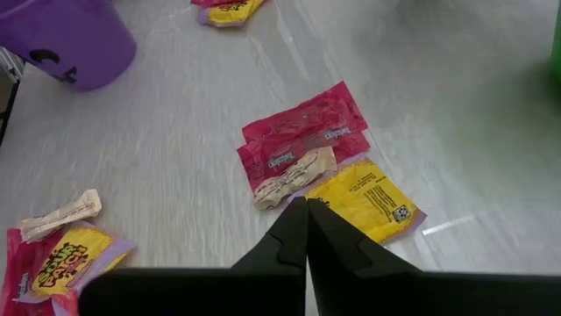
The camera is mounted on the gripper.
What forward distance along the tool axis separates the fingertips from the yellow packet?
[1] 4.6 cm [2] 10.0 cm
2
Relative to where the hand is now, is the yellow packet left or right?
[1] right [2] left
1
